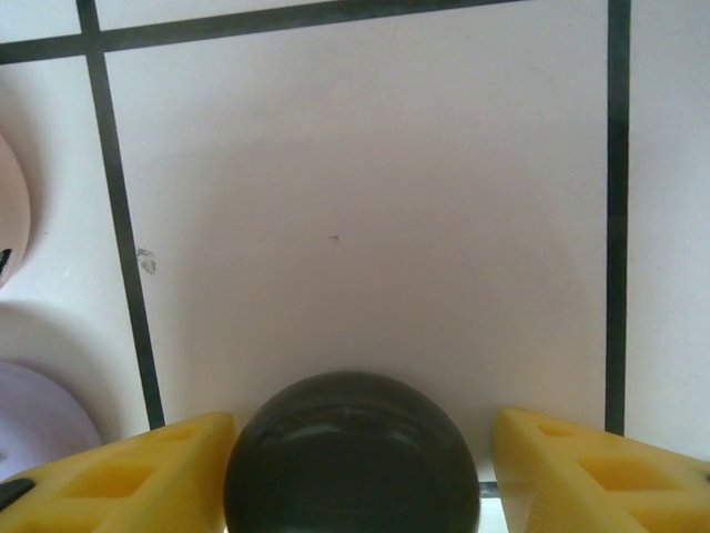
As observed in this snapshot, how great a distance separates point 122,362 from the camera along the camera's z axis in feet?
0.319

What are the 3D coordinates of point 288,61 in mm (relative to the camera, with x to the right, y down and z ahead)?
(-13, -40, 84)

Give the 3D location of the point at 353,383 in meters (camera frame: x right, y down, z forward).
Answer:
(0.000, 0.021, 0.081)

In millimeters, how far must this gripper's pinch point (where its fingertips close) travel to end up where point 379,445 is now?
20

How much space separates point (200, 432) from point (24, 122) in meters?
0.073

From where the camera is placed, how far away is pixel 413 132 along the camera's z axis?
0.276 feet

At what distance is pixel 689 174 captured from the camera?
0.267 feet

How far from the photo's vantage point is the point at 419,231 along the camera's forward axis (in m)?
0.087

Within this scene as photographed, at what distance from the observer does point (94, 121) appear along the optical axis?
8.9 cm

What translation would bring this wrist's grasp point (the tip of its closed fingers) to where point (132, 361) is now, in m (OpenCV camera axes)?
(-0.052, -0.014, 0.004)

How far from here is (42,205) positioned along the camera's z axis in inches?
3.64

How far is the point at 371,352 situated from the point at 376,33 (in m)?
0.062

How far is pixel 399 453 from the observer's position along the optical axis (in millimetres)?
74

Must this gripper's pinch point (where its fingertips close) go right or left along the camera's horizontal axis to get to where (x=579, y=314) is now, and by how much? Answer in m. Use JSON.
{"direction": "right", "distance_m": 0.043}

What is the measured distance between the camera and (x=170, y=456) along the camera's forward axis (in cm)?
7.0

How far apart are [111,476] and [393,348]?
0.055m

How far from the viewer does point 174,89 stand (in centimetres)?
8.6

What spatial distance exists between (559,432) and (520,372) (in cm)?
1.5

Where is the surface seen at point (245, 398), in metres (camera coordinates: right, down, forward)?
(-0.024, 0.028, 0.096)

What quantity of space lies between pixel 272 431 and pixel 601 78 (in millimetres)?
87

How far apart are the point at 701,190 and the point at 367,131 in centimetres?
6.4
